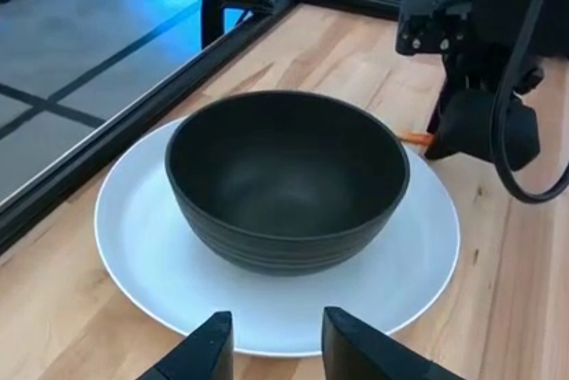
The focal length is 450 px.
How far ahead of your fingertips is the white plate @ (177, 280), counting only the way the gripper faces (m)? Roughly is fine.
0.18 m.
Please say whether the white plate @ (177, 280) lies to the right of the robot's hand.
Nope.
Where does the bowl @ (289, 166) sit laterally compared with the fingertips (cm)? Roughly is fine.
Right by 3 cm.
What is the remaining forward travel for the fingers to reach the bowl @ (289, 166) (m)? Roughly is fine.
0.24 m.
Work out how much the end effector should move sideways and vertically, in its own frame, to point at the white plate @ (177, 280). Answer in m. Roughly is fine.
Left by 0.05 m / down by 0.06 m.
